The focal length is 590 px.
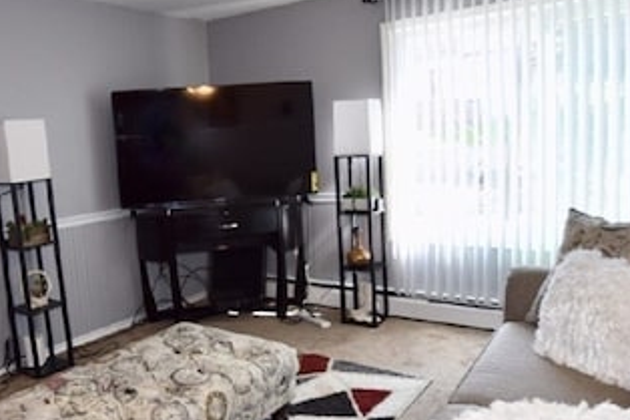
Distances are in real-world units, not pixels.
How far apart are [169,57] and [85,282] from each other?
191 cm

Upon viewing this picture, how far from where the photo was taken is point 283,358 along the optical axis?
262 cm

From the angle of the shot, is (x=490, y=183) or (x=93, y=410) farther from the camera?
(x=490, y=183)

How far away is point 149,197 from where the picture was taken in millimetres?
4102

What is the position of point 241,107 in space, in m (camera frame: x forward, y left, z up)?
(4.19, 0.55, 0.74)

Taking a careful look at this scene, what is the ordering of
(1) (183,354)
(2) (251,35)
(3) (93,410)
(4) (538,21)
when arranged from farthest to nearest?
1. (2) (251,35)
2. (4) (538,21)
3. (1) (183,354)
4. (3) (93,410)

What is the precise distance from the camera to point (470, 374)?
7.33 feet

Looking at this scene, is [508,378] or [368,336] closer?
[508,378]

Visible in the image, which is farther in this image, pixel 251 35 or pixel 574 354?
pixel 251 35

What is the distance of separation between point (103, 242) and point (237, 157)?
45.1 inches

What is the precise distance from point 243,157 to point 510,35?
74.5 inches

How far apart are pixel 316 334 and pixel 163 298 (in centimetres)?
133

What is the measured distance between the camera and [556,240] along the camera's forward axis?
12.5 ft

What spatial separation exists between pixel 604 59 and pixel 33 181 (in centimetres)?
337

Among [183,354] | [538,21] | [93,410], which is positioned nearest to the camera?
[93,410]

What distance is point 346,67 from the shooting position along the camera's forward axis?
14.4 feet

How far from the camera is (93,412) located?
2.04 m

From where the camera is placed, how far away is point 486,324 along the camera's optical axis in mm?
4064

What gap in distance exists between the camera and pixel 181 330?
282 cm

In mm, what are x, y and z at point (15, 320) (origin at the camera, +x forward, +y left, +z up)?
(3419, 1845, -677)

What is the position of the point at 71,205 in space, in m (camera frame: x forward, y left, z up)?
(3.87, 1.69, 0.03)

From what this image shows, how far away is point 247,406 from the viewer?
93.4 inches

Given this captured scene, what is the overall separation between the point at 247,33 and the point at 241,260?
187 centimetres
